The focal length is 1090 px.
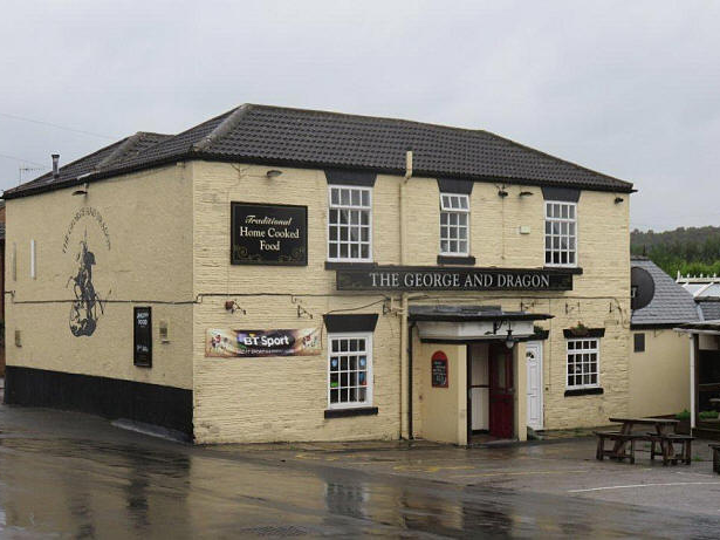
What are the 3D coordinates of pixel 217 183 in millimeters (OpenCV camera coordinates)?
(-3069, -1862, 23370)

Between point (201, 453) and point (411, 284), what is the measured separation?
284 inches

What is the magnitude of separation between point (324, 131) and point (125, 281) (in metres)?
5.97

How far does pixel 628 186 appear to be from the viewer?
30450mm

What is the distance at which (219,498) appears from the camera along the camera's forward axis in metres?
15.0

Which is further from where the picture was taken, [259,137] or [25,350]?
[25,350]

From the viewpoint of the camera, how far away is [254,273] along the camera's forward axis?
23.8 m

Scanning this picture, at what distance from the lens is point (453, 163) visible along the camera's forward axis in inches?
1087

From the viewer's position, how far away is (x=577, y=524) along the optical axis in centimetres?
1406

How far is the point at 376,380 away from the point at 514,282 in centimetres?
474

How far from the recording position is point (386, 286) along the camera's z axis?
84.0 feet

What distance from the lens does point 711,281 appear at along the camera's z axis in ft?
127

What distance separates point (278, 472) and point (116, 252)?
9595mm

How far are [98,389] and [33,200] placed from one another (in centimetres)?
671

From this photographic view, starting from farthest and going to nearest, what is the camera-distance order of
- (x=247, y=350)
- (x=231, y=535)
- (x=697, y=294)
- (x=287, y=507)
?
(x=697, y=294) → (x=247, y=350) → (x=287, y=507) → (x=231, y=535)

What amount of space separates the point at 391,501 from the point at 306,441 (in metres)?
9.06

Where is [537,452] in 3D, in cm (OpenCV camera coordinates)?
(402, 412, 2457)

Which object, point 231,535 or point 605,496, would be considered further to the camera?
point 605,496

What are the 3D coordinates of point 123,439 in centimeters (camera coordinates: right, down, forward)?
(-499, 358, 2293)

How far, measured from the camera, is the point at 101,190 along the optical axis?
2679cm

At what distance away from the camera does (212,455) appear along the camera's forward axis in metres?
21.2

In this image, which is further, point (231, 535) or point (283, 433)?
point (283, 433)

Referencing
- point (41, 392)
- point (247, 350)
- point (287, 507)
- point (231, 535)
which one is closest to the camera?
point (231, 535)
